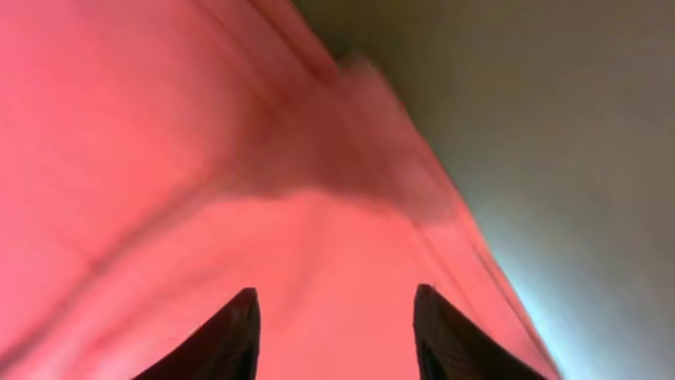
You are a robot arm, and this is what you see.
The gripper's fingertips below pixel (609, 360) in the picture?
no
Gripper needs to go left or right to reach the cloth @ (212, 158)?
left
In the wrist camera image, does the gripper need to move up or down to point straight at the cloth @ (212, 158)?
up
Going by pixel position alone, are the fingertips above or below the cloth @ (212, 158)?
below
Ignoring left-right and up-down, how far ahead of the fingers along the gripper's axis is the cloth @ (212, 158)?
~5.5 centimetres
